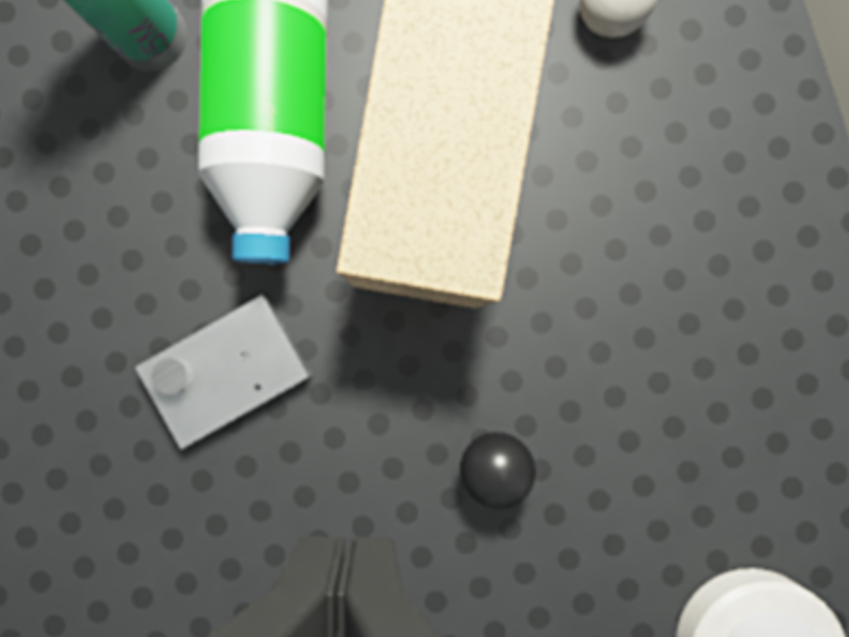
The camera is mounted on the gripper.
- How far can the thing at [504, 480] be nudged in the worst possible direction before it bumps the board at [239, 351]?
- Roughly 10 cm
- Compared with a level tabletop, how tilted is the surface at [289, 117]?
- Roughly 37°
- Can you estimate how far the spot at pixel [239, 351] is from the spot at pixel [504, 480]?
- Roughly 17 cm
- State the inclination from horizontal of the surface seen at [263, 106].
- Roughly 13°
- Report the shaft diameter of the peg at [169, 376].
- Roughly 2 cm
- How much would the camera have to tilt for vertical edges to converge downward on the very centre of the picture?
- Roughly 2°
